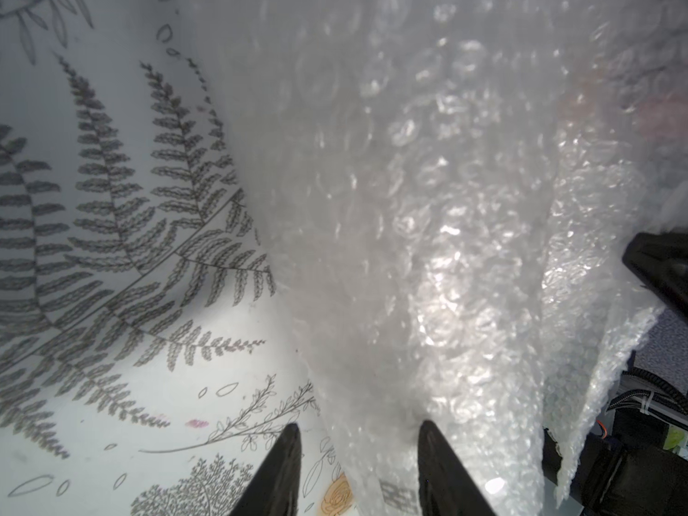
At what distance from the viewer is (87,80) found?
0.280 ft

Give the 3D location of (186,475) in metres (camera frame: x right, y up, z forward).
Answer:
(-0.063, -0.082, 0.128)

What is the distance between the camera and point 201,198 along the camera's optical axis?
0.107 meters

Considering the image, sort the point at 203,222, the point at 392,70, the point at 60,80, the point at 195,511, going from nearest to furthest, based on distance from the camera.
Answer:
the point at 392,70
the point at 60,80
the point at 203,222
the point at 195,511

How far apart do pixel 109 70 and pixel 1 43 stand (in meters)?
0.020

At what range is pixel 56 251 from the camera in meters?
0.090

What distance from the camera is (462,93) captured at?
0.207 ft

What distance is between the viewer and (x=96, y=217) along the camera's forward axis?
9.3 centimetres

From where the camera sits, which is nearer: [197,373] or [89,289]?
[89,289]

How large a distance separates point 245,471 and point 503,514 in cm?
10.8

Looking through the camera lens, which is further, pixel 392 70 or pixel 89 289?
pixel 89 289

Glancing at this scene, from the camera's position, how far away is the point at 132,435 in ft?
0.370

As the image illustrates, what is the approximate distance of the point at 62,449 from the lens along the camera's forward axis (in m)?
0.102

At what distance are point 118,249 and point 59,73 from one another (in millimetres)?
45

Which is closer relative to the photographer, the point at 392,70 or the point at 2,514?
the point at 392,70

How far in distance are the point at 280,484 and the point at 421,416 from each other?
0.044m

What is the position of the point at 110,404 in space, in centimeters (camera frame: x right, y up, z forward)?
(-7.8, -4.6, 10.7)

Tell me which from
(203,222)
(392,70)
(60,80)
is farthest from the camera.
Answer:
(203,222)

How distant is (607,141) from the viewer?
0.124 meters

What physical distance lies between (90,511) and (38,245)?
8.9 cm

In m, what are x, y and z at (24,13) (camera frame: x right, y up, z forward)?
(-0.076, 0.054, 0.077)

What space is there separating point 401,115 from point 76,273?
100 mm

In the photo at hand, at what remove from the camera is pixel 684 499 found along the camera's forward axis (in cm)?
24.0
